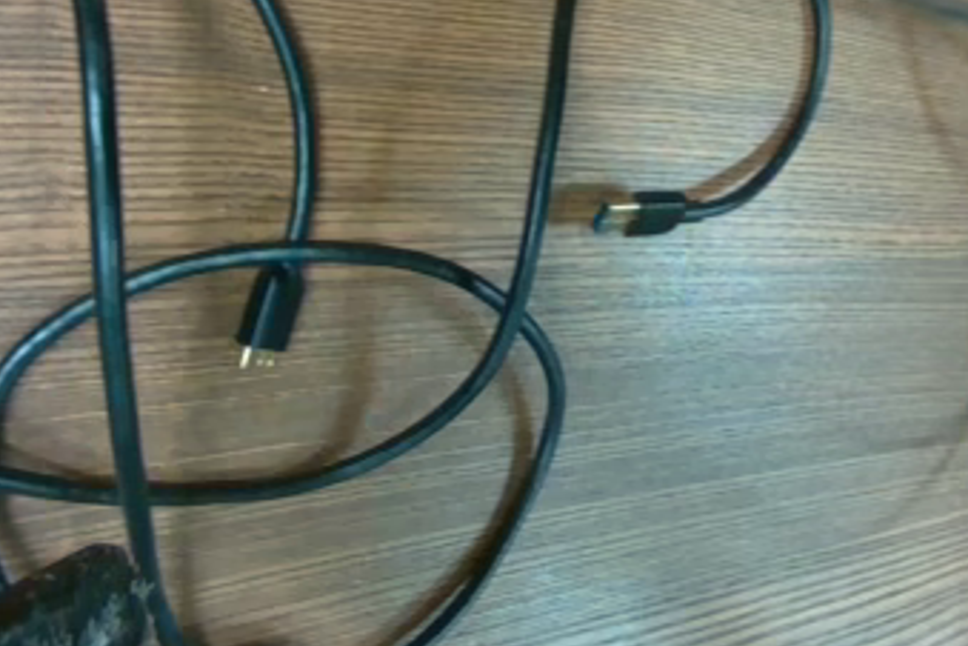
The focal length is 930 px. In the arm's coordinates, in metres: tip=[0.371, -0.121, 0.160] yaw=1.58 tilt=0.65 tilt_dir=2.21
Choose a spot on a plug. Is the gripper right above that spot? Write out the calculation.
Plug: pixel (272, 304)
Where the gripper would land: (245, 349)
Offset right in the image ~ 0.007 m
Offset up in the image ~ 0.012 m
Image right, in the arm's axes = (cos(yaw), sin(yaw)) = (cos(1.58), sin(1.58)) = (-0.009, 1.000)
Image up, in the arm's axes = (-sin(yaw), cos(yaw)) = (-1.000, -0.009)
Move = offset right * image right + offset up * image up = 0.007 * (-0.009, 1.000) + 0.012 * (-1.000, -0.009) = (-0.012, 0.007) m
Target = tip + move = (0.371, -0.121) + (-0.012, 0.007) = (0.359, -0.114) m
Length of the move = sqrt((-0.012)**2 + 0.007**2) = 0.014 m
Lined up (within 0.02 m)? 0.014 < 0.02, so yes
